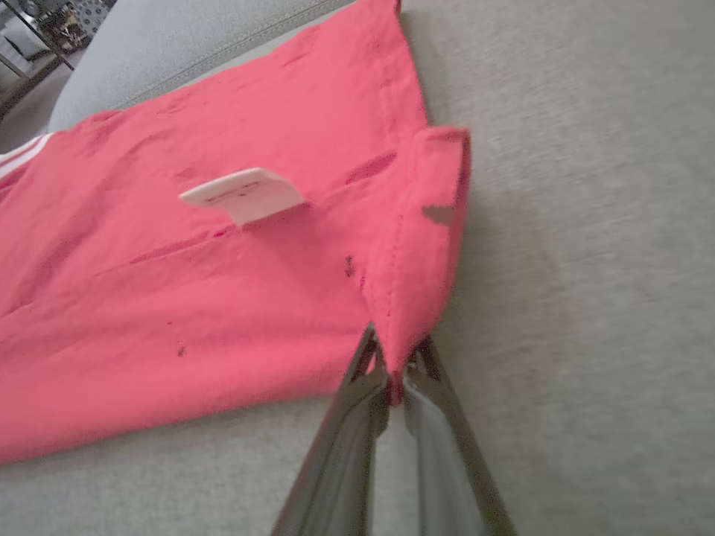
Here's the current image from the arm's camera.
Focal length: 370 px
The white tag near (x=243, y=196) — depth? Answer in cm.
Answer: 13.6 centimetres
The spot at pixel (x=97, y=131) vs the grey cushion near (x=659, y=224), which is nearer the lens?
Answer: the grey cushion near (x=659, y=224)
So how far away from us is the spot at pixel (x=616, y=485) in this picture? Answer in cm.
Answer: 7.6 centimetres
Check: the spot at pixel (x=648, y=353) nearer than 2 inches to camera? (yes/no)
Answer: no
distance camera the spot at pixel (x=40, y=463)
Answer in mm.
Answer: 145 millimetres
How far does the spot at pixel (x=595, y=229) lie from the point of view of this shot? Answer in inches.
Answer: 4.2 inches
